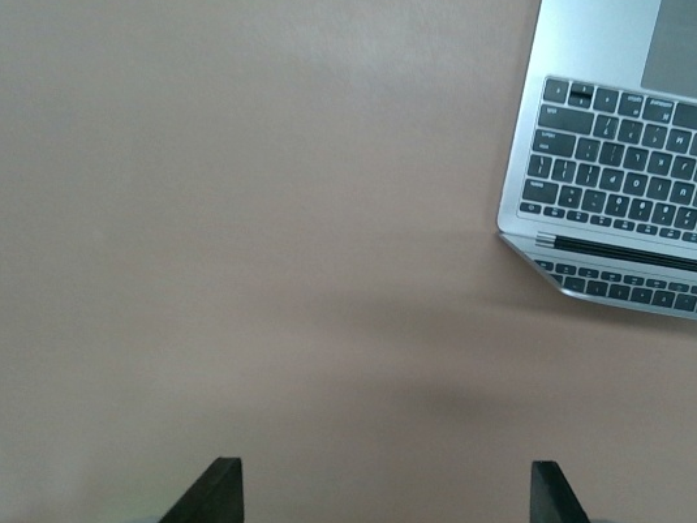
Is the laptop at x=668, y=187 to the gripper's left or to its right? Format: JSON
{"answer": "right"}

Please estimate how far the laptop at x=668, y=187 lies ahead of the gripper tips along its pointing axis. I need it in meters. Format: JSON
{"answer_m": 0.234}

